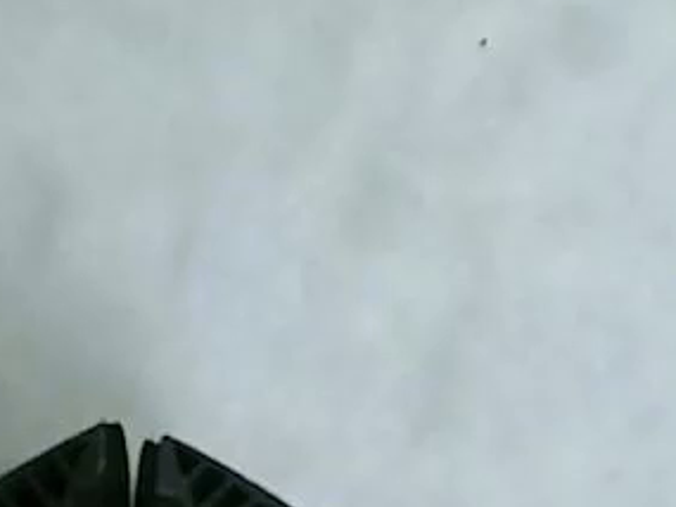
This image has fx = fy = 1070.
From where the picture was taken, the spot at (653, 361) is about 14.8 centimeters away.
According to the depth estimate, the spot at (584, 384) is 14.5 centimeters from the camera.
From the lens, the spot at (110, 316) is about 13.4 centimeters away.
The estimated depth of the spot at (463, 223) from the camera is 14.4 centimeters.
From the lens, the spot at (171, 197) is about 13.7 centimeters away.
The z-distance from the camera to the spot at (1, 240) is 13.2 centimeters.
